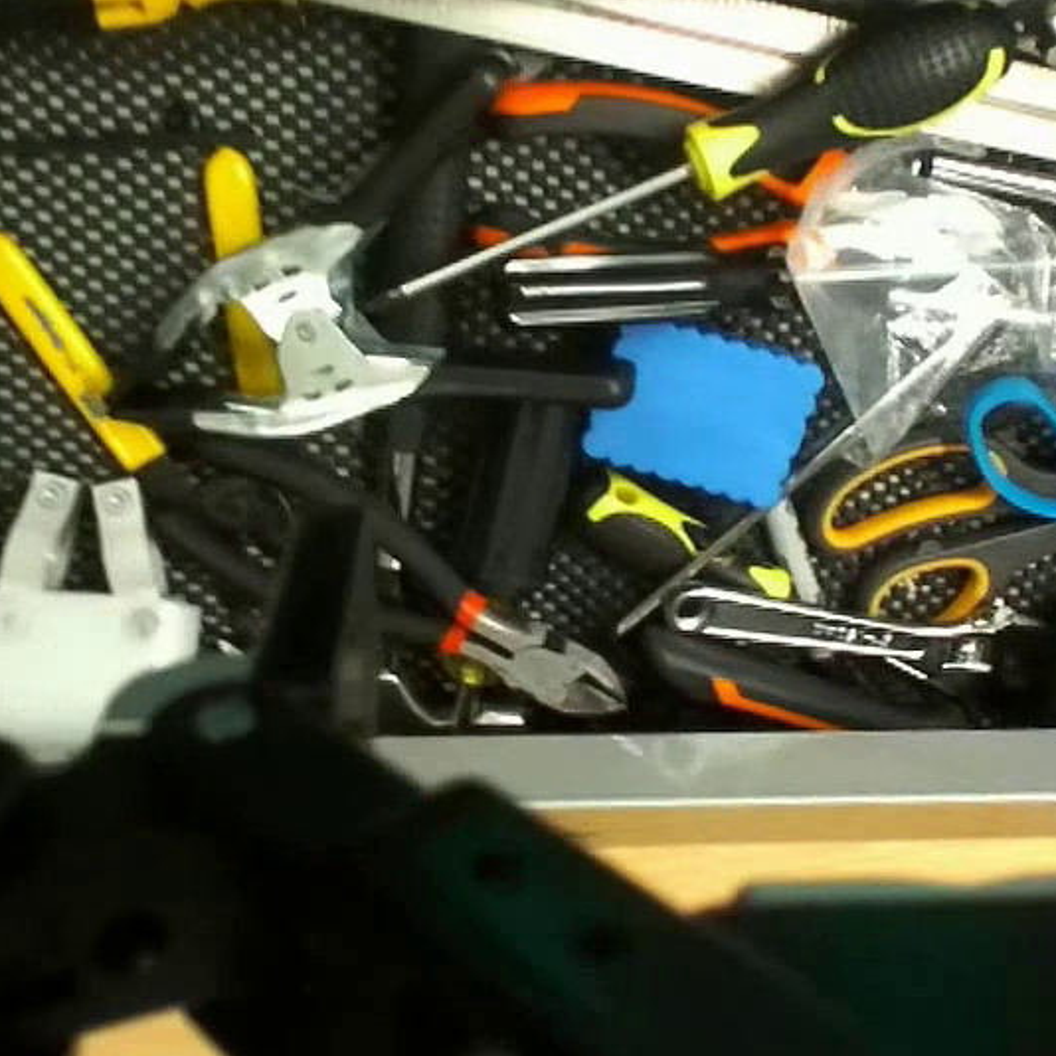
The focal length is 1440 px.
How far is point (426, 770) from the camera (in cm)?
42.1
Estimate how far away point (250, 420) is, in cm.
41.6
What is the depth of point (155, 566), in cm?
43.4
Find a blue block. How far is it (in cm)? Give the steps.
Position in the image: (708, 430)
Endpoints: (636, 388), (801, 443)
Size in the image = √((801 - 636)² + (443 - 388)²) = 174 px
Physical size ≈ 5.3 cm
Depth = focal length × physical size / size in the image = 1440 × 5.3 / 174 = 43.9 cm
